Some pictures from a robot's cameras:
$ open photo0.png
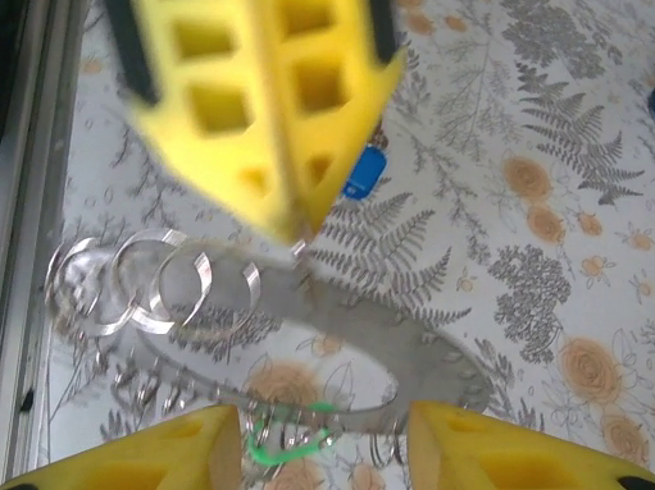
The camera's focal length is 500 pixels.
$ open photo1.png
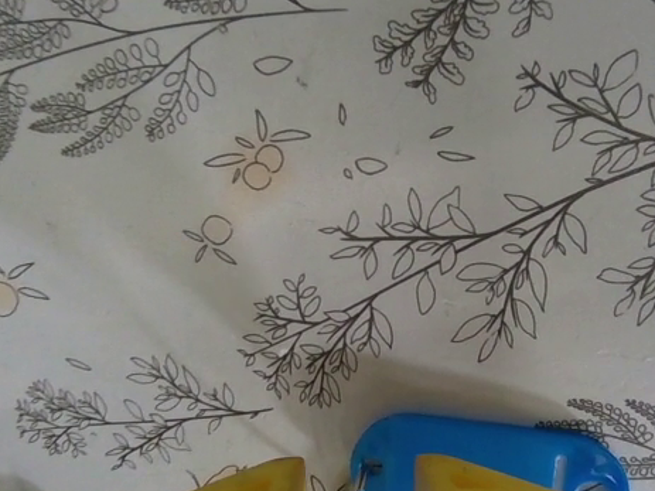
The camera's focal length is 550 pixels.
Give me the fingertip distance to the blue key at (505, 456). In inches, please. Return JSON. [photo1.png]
{"answer_in": 1}
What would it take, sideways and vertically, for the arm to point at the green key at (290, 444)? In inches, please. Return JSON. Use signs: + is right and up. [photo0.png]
{"right_in": -1, "up_in": -5}
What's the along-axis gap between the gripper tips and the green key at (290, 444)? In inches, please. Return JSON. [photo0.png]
{"answer_in": 4}
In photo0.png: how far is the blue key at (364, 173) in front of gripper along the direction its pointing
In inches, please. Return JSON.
{"answer_in": 10}
